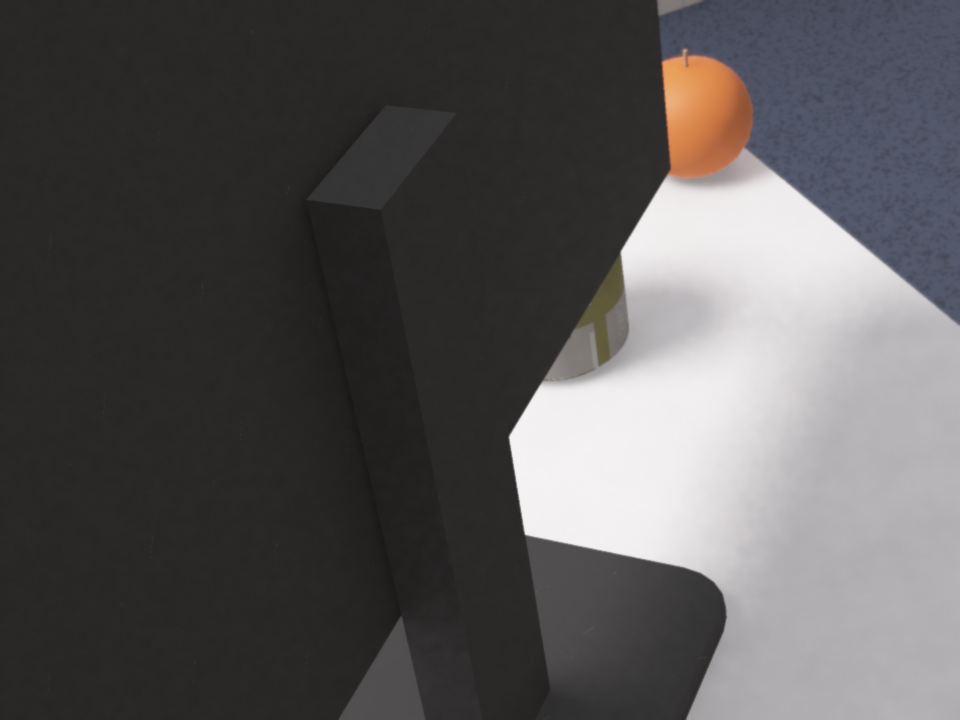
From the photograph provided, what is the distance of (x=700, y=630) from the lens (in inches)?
29.57

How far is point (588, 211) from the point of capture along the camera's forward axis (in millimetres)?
769

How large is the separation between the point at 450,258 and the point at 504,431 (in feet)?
0.292

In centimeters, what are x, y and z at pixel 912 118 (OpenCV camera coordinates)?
(52.4, -29.3, 220.9)

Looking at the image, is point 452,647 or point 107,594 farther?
point 452,647

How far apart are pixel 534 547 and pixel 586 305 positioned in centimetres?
11.0

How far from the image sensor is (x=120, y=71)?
0.451 m

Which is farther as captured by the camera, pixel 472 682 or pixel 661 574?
pixel 661 574

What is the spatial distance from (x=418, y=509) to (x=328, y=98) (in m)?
0.145

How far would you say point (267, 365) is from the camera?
0.540 meters

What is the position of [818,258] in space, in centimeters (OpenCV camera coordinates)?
(17.8, -5.3, 95.9)

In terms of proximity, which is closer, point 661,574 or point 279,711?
point 279,711

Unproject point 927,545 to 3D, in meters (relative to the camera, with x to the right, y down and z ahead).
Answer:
(0.193, 0.080, 0.785)

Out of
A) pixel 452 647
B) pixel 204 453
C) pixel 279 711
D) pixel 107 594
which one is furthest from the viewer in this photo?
pixel 452 647

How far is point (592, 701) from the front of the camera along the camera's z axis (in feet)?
2.392

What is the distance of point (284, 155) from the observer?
531mm

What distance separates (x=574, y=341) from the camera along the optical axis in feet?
2.909

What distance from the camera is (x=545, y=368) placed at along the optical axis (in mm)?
751

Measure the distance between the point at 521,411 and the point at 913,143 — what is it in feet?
5.058

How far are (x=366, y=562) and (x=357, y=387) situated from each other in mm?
71

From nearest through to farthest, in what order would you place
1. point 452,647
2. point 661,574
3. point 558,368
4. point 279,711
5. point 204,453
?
1. point 204,453
2. point 279,711
3. point 452,647
4. point 661,574
5. point 558,368

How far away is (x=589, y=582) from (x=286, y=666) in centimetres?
22.8

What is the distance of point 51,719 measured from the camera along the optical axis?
0.466 m
